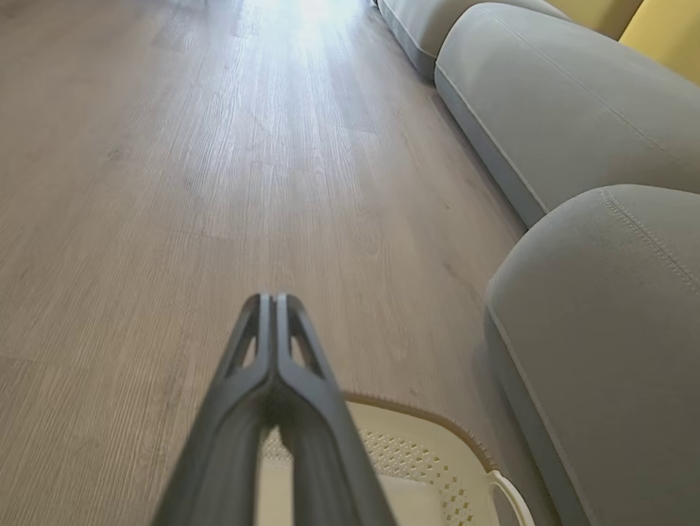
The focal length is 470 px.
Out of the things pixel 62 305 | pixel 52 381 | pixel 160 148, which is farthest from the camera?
pixel 160 148

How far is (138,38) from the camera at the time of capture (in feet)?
4.676

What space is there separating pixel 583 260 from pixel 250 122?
89.2 cm

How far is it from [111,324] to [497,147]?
1018mm

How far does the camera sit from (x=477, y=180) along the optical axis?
1.304 metres

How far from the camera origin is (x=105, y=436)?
501mm

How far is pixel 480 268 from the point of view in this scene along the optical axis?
3.231 feet

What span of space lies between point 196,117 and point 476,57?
849 millimetres

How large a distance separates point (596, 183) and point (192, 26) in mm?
1455

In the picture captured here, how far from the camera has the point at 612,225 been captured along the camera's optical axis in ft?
1.874

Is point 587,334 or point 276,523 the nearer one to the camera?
point 276,523

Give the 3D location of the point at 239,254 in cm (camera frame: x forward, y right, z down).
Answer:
(80.1, -19.5, -1.4)

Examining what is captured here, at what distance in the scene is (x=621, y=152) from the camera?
35.20 inches

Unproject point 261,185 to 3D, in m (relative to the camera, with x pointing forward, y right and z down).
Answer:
(0.985, -0.193, -0.167)

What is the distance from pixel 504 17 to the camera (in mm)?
1415

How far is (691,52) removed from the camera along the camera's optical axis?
4.631 feet

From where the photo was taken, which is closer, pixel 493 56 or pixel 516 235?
pixel 516 235

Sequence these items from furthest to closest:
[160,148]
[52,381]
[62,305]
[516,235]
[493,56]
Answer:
[493,56]
[516,235]
[160,148]
[62,305]
[52,381]

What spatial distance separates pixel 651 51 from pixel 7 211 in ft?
6.000

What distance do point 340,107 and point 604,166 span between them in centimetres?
77.8

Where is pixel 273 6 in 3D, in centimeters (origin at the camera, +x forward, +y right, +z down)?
(215.8, -36.5, -123.4)

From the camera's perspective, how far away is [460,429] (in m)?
0.480
